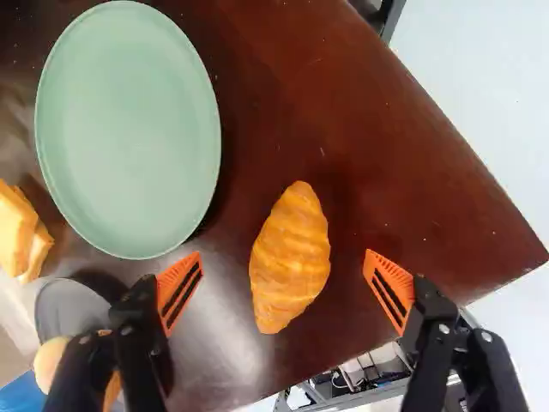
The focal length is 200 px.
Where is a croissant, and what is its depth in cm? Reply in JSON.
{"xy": [292, 254], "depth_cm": 15.4}
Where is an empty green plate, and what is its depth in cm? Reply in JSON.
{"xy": [128, 129], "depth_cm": 21.4}
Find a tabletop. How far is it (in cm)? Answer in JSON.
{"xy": [386, 154], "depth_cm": 16.3}
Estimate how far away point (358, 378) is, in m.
0.555
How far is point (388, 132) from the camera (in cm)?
16.0
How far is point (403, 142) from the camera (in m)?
0.159
